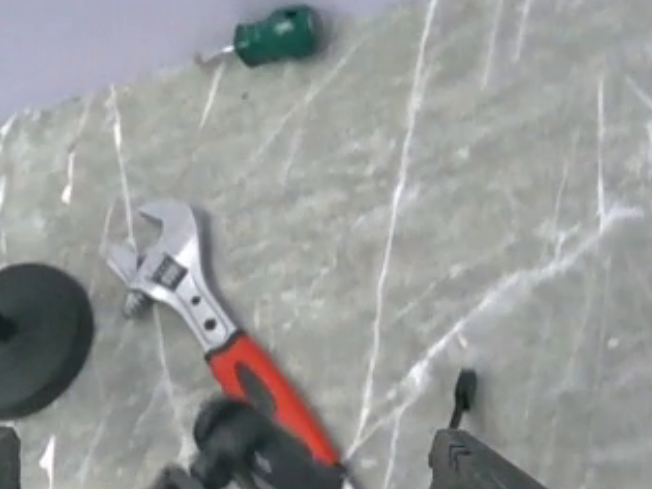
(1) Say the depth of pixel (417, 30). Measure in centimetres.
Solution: 61.4 centimetres
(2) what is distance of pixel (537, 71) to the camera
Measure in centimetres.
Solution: 57.1 centimetres
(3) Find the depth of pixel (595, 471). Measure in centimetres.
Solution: 44.6 centimetres
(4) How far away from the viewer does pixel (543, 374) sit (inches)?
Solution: 18.8 inches
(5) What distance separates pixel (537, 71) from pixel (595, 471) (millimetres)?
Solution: 250 millimetres
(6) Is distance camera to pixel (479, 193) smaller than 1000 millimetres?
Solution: yes
